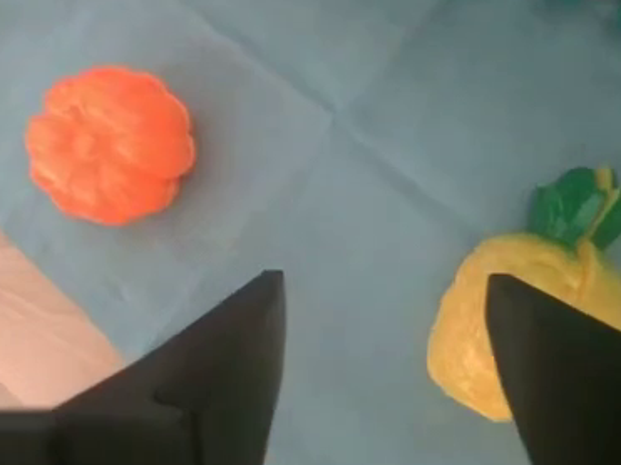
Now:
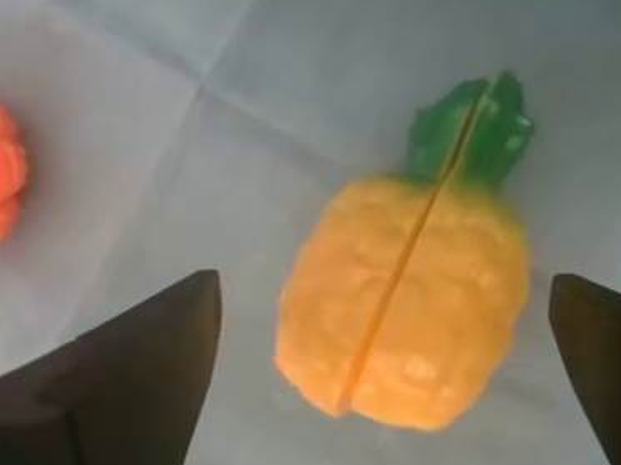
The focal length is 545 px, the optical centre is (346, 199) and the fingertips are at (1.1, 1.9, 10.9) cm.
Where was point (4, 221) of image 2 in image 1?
[172, 193]
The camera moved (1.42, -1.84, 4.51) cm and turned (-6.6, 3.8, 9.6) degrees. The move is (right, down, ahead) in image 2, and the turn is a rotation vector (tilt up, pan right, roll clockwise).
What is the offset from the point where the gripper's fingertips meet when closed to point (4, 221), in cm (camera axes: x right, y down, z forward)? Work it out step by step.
Match in image 1: (172, 193)
Lens distortion: small
Corrected for the turn = (172, 193) rotated by (6.6, -3.8, -9.6) degrees = (127, 162)
Disparity in x = 127 - 4 = 123 px
Pixels from centre = 127 - 346 = -219 px
Depth = (focal length · move right - pixels from centre · move ahead) / disparity = (545 · 1.42 - (-219) · 4.51) / 123 = (773.9 - (-987.69)) / 123 = 1761.59 / 123 = 14.3 cm
Right of the camera = (x - centre x) · depth / focal length = (4 - 346) · 14.3 / 545 = -9.0 cm
Down from the camera = (y - centre y) · depth / focal length = (221 - 199) · 14.3 / 545 = 0.6 cm
From the fingertips = (right, down, depth) - fingertips = (-9.0, 0.6, 14.3) - (1.1, 1.9, 10.9) = (-10.1, -1.3, 3.4) cm
Between the fingers? no
